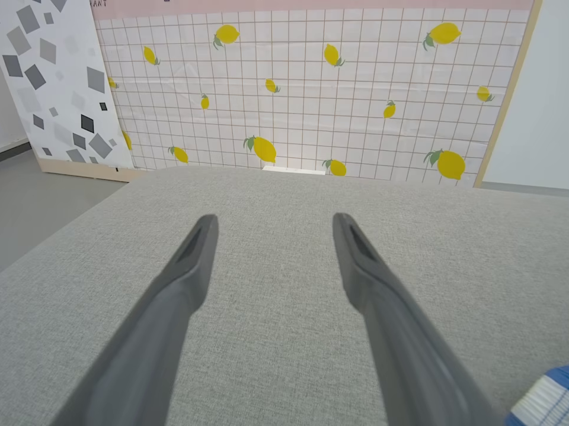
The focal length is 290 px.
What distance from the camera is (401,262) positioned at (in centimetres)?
28.9

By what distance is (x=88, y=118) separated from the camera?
1065 mm

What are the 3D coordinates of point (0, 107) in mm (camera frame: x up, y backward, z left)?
(569, -1371, 1528)

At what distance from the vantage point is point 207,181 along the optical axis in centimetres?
44.5

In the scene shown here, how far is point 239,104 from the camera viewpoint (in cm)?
92.6

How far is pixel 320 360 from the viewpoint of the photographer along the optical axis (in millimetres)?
211

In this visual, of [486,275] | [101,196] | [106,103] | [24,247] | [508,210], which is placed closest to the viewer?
[486,275]

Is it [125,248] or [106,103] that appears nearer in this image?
[125,248]

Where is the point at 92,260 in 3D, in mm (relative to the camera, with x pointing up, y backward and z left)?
(-51, -298, 209)

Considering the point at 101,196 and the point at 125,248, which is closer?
the point at 125,248

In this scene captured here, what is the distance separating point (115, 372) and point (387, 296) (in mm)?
64

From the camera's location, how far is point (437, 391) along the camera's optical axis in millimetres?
55

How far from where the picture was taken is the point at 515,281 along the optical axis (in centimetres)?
27.0

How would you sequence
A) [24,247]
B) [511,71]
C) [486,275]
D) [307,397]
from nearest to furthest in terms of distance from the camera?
[307,397] → [486,275] → [511,71] → [24,247]

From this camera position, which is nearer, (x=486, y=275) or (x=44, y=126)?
(x=486, y=275)

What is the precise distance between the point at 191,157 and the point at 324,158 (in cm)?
48.7

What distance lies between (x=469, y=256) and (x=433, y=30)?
69.8 centimetres

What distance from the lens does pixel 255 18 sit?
0.784 metres

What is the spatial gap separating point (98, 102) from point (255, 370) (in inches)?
46.79

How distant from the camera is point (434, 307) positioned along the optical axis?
246 mm

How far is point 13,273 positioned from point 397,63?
916 millimetres

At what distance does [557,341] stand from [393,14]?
0.793 metres

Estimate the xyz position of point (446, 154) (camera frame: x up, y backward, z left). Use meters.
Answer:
(0.177, -0.889, -0.480)
